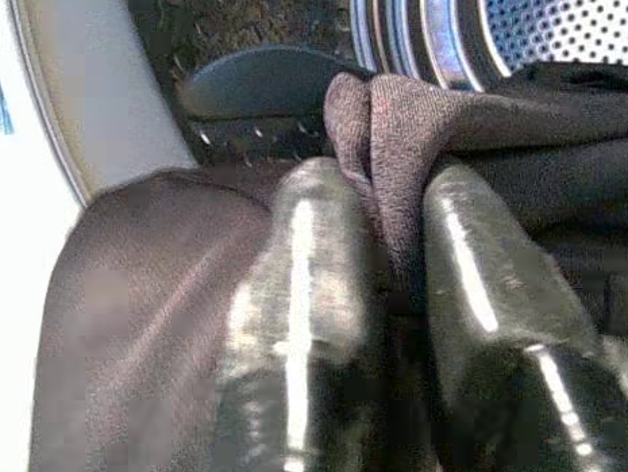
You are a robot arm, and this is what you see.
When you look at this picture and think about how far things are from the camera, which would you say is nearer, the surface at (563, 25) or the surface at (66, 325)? Closer: the surface at (66, 325)
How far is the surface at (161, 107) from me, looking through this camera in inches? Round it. Around 11 inches.
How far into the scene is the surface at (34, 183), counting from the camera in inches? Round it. Roughly 8 inches.
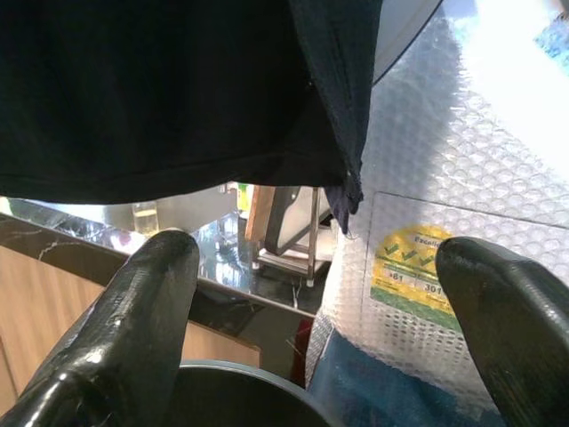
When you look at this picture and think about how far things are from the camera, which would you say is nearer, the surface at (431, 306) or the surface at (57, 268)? Closer: the surface at (431, 306)
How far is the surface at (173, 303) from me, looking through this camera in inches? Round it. Around 3 inches.
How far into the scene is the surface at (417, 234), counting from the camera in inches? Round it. Roughly 11 inches.
